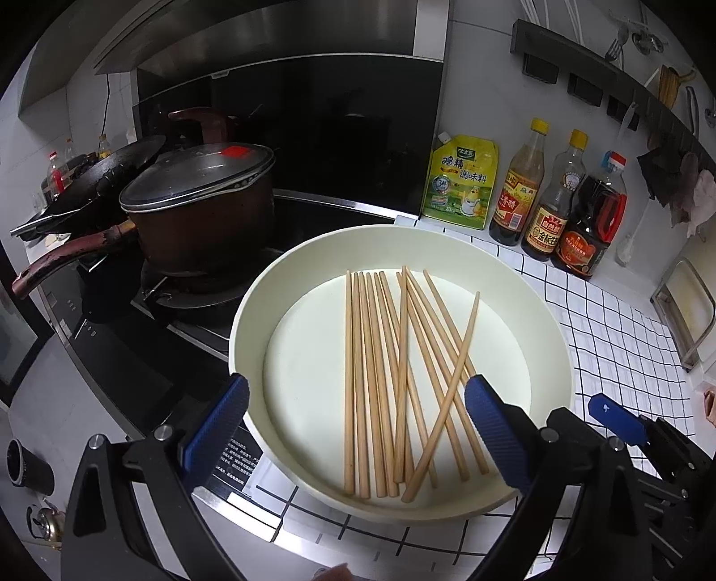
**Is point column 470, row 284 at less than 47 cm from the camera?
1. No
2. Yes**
2

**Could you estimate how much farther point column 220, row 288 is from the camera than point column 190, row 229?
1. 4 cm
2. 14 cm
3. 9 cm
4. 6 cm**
4

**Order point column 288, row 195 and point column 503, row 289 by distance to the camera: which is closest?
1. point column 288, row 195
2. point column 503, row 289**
2

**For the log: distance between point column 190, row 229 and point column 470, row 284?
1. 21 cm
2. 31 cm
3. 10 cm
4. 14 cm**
2

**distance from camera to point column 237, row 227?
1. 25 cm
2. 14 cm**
1

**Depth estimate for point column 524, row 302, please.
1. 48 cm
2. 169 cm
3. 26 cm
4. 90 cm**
3

